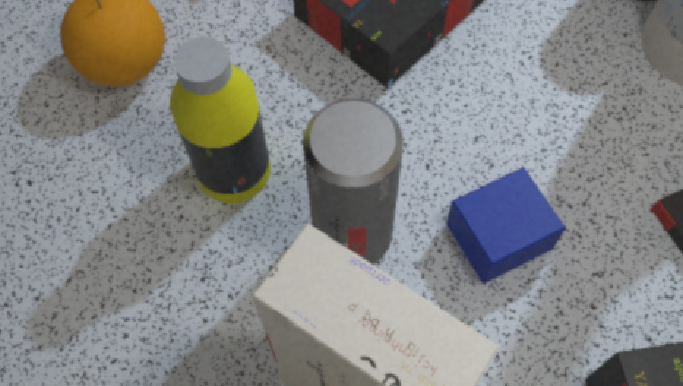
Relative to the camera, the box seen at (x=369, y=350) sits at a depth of 31.5 centimeters.
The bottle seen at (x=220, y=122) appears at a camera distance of 45.8 centimeters.
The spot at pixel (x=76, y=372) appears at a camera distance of 50.3 centimeters.
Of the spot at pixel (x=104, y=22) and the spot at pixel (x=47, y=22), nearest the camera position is the spot at pixel (x=104, y=22).
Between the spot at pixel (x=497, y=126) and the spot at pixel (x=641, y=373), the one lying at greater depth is the spot at pixel (x=497, y=126).
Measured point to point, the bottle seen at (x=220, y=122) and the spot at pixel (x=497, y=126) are 21.5 centimeters apart.
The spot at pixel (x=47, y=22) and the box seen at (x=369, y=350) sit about 43.1 centimeters from each other.
